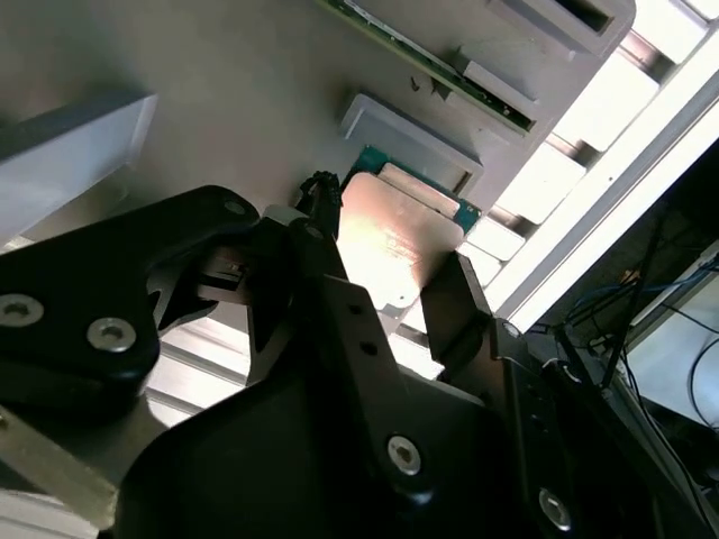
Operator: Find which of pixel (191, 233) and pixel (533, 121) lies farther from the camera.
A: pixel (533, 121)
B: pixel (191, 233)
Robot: A: pixel (533, 121)
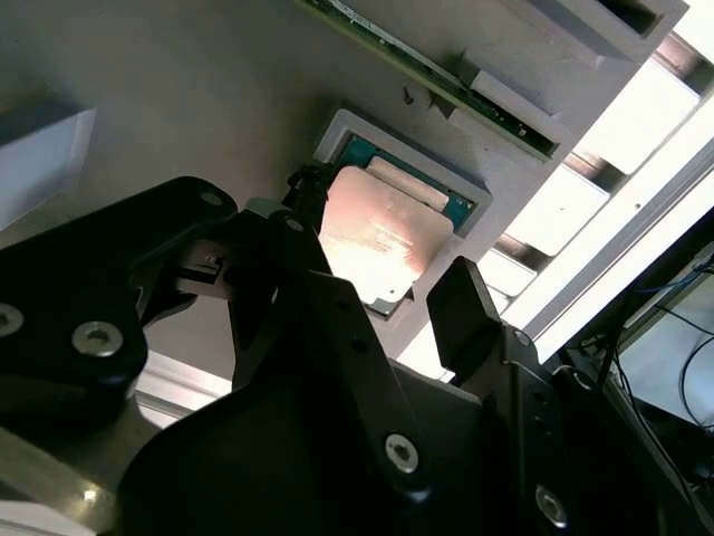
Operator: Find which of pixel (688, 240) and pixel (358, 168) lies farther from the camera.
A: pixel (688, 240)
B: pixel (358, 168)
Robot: A: pixel (688, 240)
